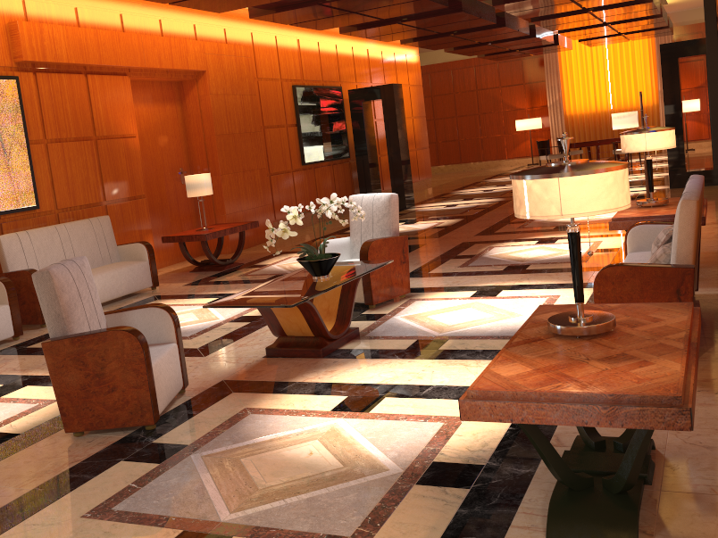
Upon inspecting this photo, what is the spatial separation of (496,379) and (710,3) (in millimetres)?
2532

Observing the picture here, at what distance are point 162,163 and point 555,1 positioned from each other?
6.60m

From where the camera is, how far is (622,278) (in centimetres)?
457

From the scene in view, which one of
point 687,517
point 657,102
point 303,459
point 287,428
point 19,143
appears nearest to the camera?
point 687,517

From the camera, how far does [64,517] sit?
3509 millimetres

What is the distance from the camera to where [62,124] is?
29.9 ft

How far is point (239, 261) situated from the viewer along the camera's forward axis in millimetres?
10931

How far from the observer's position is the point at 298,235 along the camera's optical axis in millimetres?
13231

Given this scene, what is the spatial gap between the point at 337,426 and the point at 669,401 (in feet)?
6.94

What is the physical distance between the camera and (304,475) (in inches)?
143

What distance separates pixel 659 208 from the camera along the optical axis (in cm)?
673

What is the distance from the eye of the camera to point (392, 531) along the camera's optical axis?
305 centimetres

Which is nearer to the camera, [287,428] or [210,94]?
[287,428]

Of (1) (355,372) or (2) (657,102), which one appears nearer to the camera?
(1) (355,372)

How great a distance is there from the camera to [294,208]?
5.95 m

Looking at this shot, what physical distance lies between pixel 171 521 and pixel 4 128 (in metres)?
6.30

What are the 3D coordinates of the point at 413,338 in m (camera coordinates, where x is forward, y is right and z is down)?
(5.80, 0.40, 0.51)

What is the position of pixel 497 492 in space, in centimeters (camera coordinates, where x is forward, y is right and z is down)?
(326, 56, 90)

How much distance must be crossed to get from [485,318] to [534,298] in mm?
690

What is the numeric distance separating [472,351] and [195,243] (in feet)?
24.5

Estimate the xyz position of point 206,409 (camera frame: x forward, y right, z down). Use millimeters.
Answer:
(4750, -905, 831)

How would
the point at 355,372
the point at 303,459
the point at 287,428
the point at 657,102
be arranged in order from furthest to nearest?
the point at 657,102
the point at 355,372
the point at 287,428
the point at 303,459

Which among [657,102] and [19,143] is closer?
[19,143]
